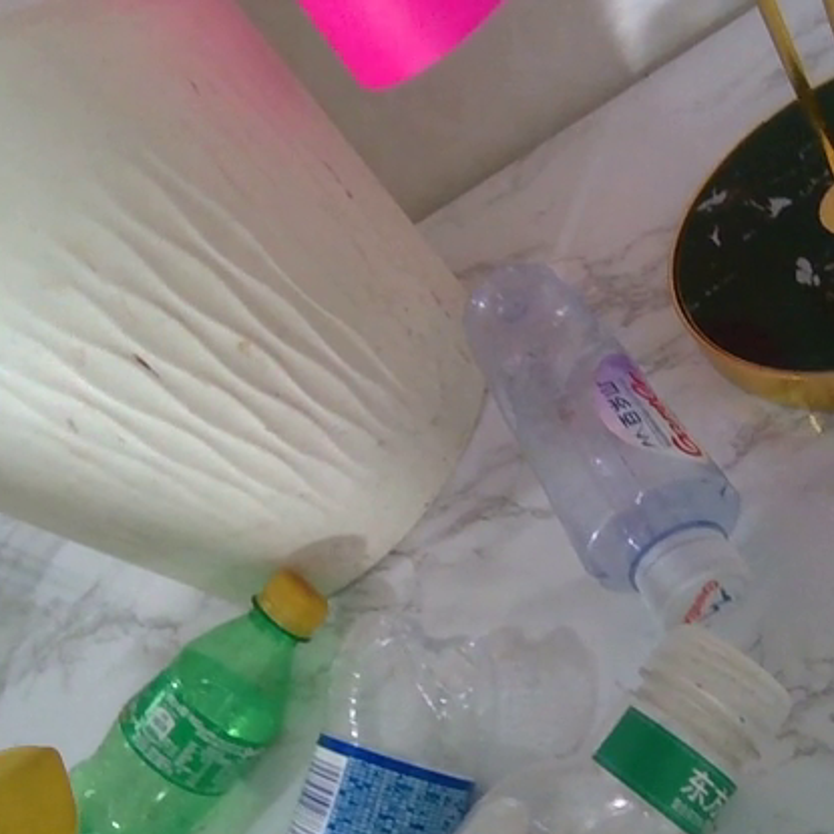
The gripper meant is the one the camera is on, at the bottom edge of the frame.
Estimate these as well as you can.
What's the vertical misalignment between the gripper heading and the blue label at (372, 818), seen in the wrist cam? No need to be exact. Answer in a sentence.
For the arm to point straight at the blue label at (372, 818), its up/down shift in the gripper's own frame is 125 mm down.
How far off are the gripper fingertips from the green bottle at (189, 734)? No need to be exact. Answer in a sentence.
The green bottle at (189, 734) is located 266 mm from the end effector's fingertips.
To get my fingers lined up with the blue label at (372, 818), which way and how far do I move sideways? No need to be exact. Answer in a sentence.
Taken left-right from the claw, the blue label at (372, 818) is located 28 mm left.
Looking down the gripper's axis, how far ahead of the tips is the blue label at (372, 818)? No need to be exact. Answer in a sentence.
The gripper's remaining advance to be level with the blue label at (372, 818) is 112 mm.
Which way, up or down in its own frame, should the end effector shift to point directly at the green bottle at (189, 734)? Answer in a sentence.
To aim directly at the green bottle at (189, 734), the end effector must shift, in its own frame, down.
